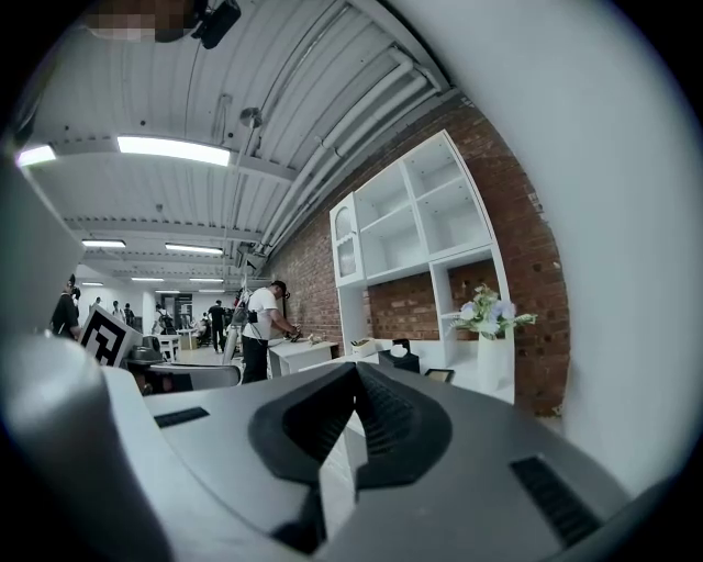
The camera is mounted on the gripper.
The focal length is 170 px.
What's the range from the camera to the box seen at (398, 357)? 68 centimetres
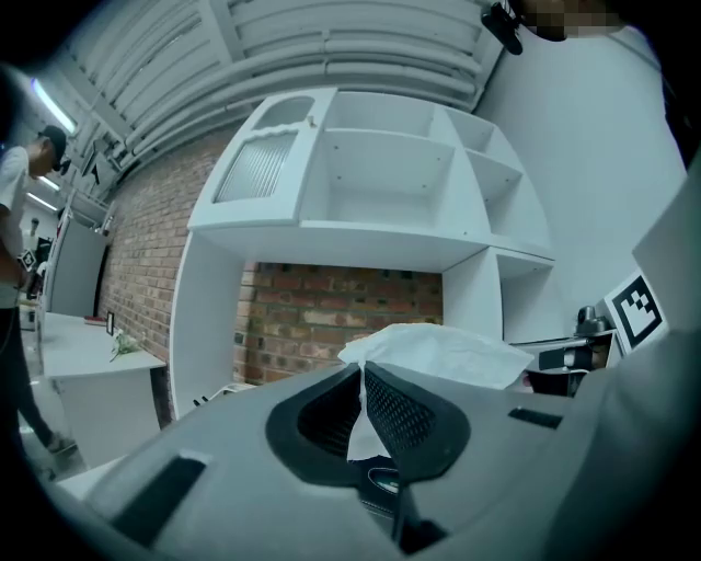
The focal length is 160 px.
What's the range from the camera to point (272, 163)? 32 centimetres
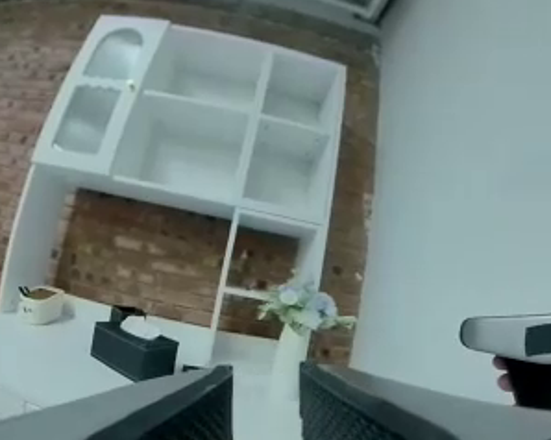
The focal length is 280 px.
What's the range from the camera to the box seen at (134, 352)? 56 centimetres
